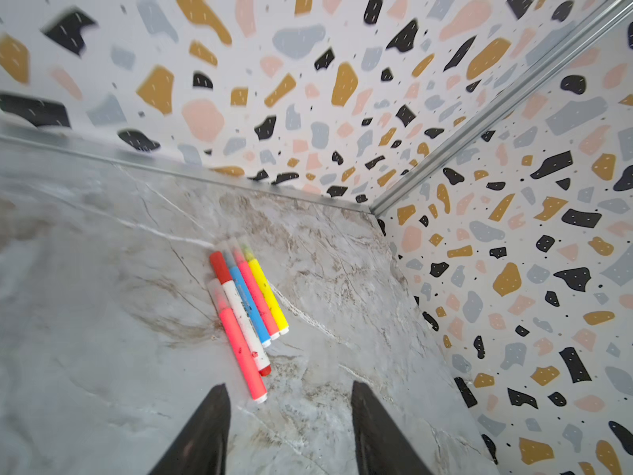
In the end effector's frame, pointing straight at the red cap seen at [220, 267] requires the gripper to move down.
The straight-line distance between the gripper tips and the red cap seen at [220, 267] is 244mm.
